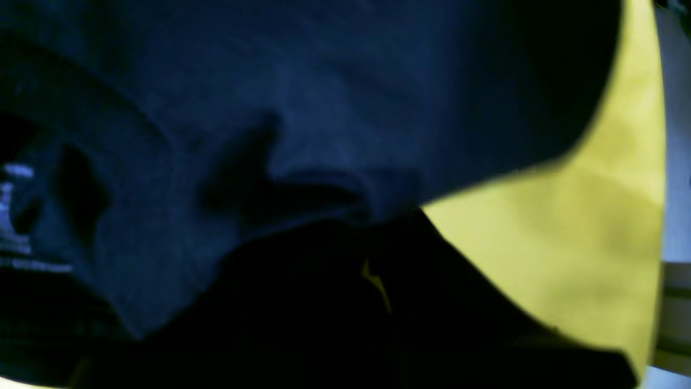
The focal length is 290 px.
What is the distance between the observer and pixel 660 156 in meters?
0.115

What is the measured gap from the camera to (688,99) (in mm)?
117

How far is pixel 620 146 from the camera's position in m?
0.114

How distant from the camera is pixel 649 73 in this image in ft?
0.374

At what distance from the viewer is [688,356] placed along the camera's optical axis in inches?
4.26

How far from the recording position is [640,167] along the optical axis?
0.374 feet

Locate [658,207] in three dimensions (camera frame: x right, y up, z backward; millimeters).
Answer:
(122, -4, -114)

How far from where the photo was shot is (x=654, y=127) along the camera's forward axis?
0.114 meters

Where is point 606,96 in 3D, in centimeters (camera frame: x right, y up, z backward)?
(10.0, 4.0, -11.4)

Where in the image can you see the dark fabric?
[325,108]

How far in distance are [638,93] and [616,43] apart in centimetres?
2.2

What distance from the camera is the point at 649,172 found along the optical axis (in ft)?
0.375
